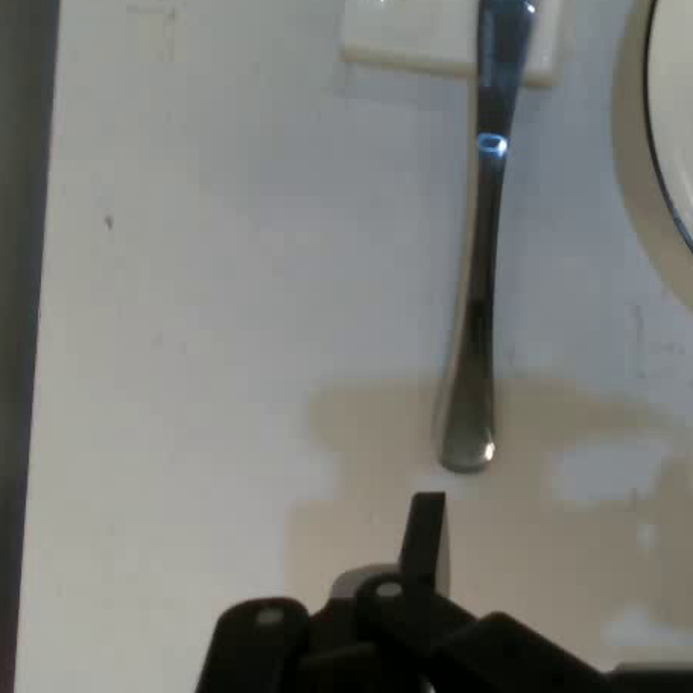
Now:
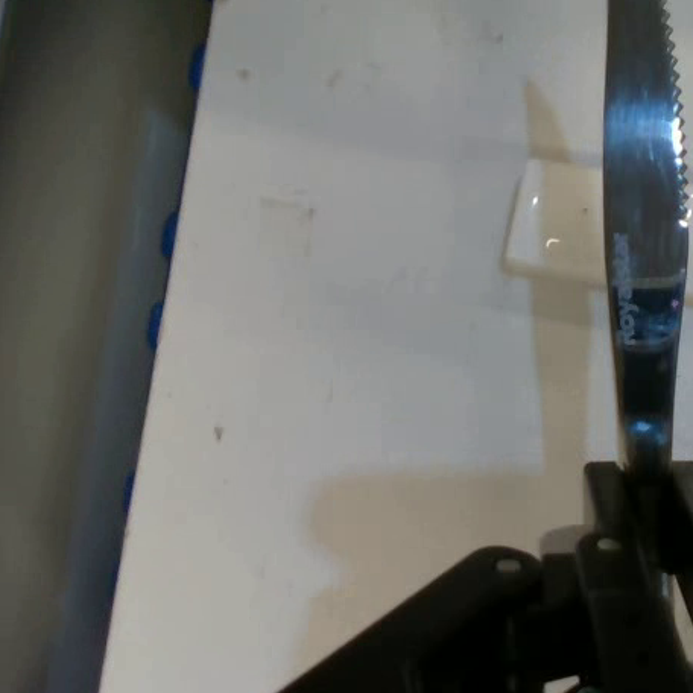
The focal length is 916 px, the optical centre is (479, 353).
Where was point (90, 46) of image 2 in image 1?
out of view
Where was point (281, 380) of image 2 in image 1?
[161, 172]
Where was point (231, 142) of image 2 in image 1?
out of view
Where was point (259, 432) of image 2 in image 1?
[145, 219]
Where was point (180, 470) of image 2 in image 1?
[81, 257]
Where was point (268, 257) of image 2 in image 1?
[138, 61]
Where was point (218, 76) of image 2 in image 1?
out of view
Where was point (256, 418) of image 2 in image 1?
[142, 208]
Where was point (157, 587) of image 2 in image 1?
[72, 358]
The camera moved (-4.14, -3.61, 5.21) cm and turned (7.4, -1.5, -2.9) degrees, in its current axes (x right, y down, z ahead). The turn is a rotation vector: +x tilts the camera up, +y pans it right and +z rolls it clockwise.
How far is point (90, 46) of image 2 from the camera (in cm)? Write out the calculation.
Same point in image 1: out of view, so can't triangulate
Depth by eye ~ 54.4 cm
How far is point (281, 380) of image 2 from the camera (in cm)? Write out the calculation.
Same point in image 1: (161, 172)
Lens distortion: small
With the camera's turn undone = (161, 172) rotated by (-7.4, 1.5, 2.9) degrees = (199, 279)
Shift in y = 279 - 380 = -101 px
Pixels from centre = 279 - 353 = -74 px
Depth = (focal length * move down - pixels from centre * move ahead) / shift = (916 * (-3.61) - (-74) * 5.21) / (-101) = (-3306.76 - (-385.54)) / (-101) = -2921.22 / (-101) = 28.9 cm
